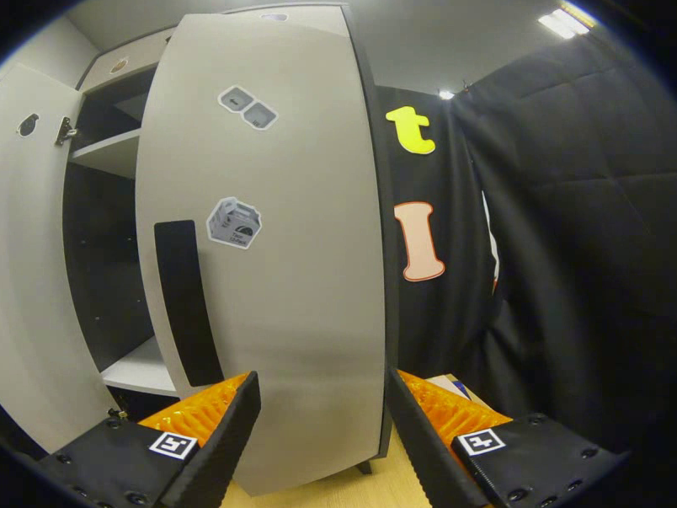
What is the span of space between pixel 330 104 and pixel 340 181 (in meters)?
0.111

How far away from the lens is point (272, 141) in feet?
0.810

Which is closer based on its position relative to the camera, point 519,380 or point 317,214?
point 317,214

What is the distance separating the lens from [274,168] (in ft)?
0.824

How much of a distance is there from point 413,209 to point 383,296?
69.5cm

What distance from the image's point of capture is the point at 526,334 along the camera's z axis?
0.756m

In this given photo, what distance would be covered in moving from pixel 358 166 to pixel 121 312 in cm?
55.8

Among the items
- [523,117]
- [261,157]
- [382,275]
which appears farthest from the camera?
[523,117]

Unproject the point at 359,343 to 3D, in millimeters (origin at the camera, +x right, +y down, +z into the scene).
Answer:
(26, 121, 303)

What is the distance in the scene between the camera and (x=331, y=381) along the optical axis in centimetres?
29.6

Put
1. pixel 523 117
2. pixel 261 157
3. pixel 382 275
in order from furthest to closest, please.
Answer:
pixel 523 117 > pixel 382 275 > pixel 261 157

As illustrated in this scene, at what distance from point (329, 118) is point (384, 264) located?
0.201m

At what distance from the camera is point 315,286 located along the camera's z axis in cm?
27.8

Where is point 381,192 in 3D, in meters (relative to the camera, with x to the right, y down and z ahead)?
(0.050, -0.080, 0.297)

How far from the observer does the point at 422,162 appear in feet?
3.132

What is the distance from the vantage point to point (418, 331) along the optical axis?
900mm

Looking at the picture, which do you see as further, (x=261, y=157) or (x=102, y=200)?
(x=102, y=200)

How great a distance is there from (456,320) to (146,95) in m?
1.229

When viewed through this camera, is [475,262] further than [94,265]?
Yes

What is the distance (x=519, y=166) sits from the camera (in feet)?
2.356

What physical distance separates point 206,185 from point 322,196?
0.390 feet

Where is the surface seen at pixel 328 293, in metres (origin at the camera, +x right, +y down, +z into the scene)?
(-0.010, 0.048, 0.284)

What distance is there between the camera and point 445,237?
0.953 m
